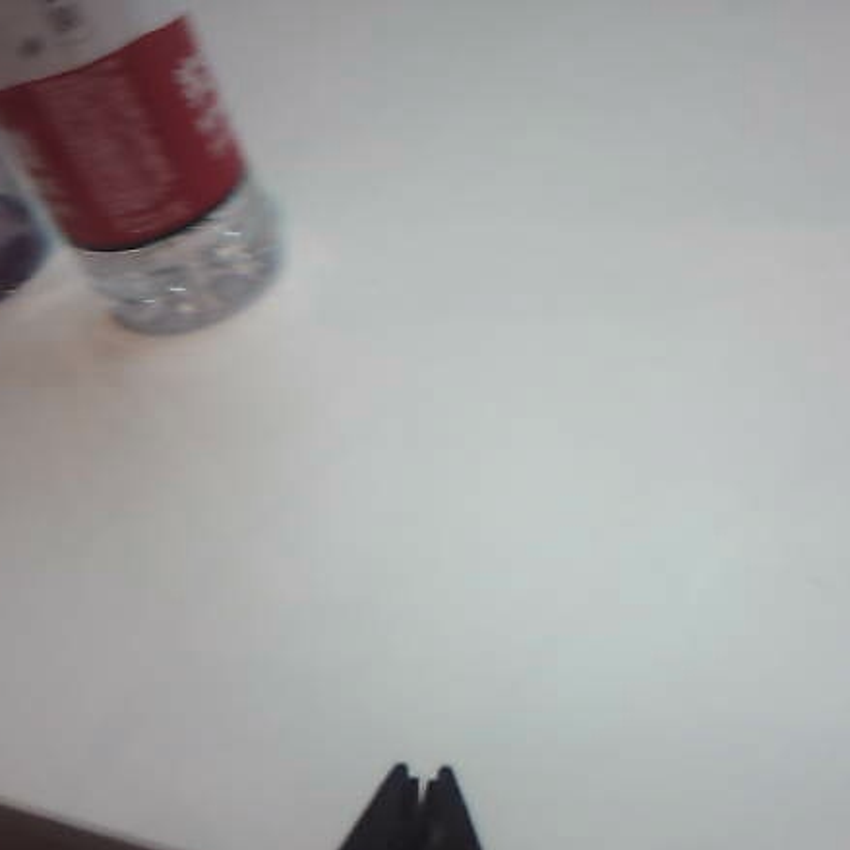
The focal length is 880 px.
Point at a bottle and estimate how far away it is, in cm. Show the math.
Position in the image: (97, 88)
Opposite edges: (34, 181), (216, 90)
Apparent size = sqrt((216 - 34)**2 + (181 - 90)**2) = 203 px
Physical size ~ 5.9 cm
Depth = focal length * physical size / apparent size = 880 * 5.9 / 203 = 25.6 cm
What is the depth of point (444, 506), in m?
0.227
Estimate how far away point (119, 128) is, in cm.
24.7
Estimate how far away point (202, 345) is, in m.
0.292
